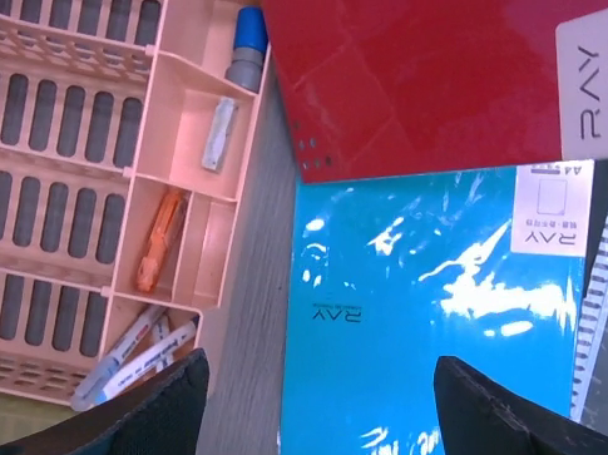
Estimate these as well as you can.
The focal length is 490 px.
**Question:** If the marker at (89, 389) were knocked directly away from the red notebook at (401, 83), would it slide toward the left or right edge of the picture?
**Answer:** left

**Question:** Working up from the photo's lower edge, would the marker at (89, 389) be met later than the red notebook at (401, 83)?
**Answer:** no

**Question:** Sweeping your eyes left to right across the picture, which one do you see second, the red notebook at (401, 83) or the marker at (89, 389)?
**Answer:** the red notebook

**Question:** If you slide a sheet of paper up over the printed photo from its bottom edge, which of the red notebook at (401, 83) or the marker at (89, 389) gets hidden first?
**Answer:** the marker

